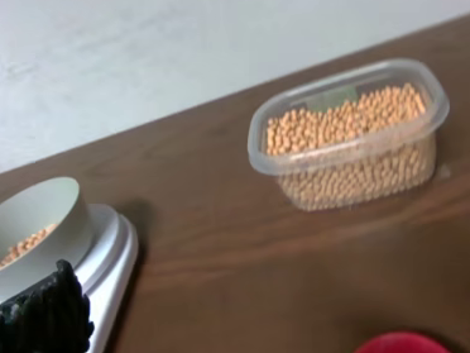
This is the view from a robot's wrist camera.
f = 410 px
> By how much, and which way, is the scale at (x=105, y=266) off to the side of the gripper? Use centimetres. Roughly is fine.
14 to the left
> Need depth of the bowl at (x=48, y=204) from the camera. Use centimetres. Roughly is fine.
40
> Which way must you shift to be aligned with the bowl at (x=48, y=204): left or right?
left
> Suppose you drive the end effector forward by 27 cm. Would you still come up short of the scale? Yes or no?
No
